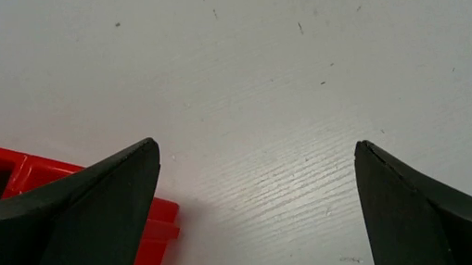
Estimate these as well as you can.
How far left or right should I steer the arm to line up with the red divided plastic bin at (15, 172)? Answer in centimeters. 21 to the left
